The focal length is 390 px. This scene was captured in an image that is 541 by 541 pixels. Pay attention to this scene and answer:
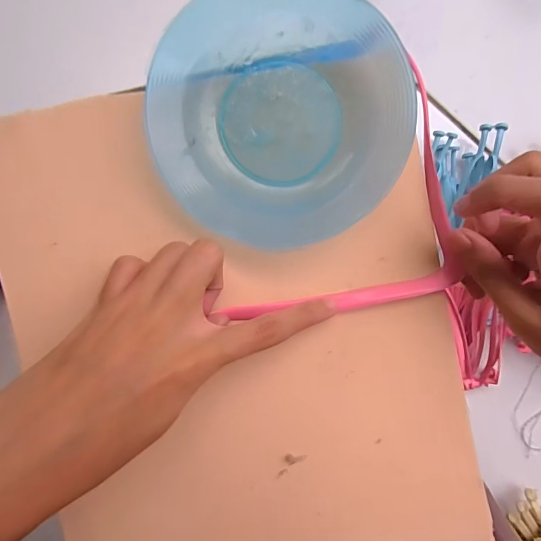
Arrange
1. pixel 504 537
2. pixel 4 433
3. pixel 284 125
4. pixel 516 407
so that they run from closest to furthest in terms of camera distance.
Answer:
pixel 4 433
pixel 284 125
pixel 504 537
pixel 516 407

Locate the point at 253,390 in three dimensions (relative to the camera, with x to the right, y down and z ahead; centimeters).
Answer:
(-0.9, 6.7, 22.3)

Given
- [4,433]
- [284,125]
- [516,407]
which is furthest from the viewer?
[516,407]

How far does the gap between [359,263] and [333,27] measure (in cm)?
12.5

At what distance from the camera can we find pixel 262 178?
20.8cm

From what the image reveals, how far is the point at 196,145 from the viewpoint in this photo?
201mm

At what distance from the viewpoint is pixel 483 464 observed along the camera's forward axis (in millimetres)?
474

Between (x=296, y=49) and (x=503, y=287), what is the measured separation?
163mm

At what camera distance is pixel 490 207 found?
154 mm

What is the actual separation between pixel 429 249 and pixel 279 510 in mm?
170

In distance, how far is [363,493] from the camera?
22.4cm

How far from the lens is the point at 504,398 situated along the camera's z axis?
0.470 metres

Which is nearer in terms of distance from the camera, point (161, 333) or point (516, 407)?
point (161, 333)

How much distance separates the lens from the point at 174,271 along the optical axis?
19.3cm

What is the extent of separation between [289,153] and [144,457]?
0.612 feet

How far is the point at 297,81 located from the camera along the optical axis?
204 mm

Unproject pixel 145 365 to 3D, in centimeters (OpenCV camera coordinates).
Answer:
(-5.3, 4.1, 17.1)

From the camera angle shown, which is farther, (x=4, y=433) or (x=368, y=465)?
(x=368, y=465)

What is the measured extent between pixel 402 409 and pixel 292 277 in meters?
0.097

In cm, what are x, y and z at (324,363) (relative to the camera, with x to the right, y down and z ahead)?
(3.1, 5.3, 22.2)

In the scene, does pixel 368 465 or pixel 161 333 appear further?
pixel 368 465

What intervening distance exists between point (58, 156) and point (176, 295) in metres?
0.111

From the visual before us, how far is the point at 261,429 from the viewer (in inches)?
8.82
